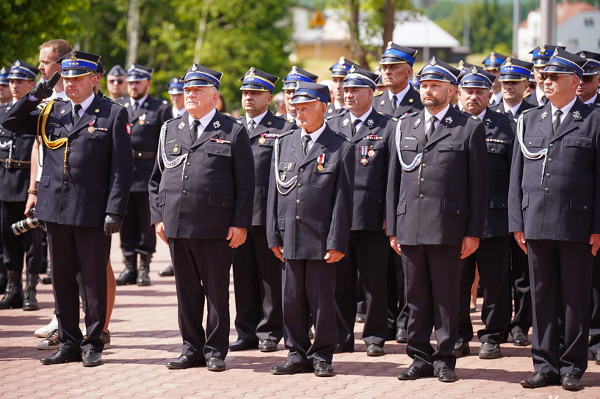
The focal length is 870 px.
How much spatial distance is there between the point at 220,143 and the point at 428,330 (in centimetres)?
240

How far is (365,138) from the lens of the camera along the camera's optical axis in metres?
8.53

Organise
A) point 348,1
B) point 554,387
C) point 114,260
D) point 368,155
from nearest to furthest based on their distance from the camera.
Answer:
point 554,387, point 368,155, point 114,260, point 348,1

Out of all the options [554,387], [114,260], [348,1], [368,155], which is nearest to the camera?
[554,387]

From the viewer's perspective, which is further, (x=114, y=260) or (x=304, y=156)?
(x=114, y=260)

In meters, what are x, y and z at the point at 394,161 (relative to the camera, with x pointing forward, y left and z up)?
(7.59, -0.82, 0.33)

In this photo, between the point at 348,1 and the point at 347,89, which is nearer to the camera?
the point at 347,89

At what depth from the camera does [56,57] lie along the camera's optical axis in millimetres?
8302

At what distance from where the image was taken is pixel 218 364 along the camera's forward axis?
296 inches

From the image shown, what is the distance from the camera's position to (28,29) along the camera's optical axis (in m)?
16.1

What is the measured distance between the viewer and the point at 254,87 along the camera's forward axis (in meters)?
8.77

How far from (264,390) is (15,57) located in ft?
36.8

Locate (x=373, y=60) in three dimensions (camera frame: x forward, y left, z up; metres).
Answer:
(24.24, -2.04, 3.86)

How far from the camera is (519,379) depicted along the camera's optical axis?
7.31 m

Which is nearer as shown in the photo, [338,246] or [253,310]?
[338,246]

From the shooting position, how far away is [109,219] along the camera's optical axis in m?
7.57

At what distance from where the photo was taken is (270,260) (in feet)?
28.8

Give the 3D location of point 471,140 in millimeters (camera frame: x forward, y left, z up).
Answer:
(7272, -1426, 493)

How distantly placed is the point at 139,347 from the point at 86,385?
5.12 ft

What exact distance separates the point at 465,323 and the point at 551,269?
139cm

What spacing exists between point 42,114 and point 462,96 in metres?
3.99

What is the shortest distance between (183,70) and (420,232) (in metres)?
37.0

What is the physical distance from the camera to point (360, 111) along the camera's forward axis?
8.63m
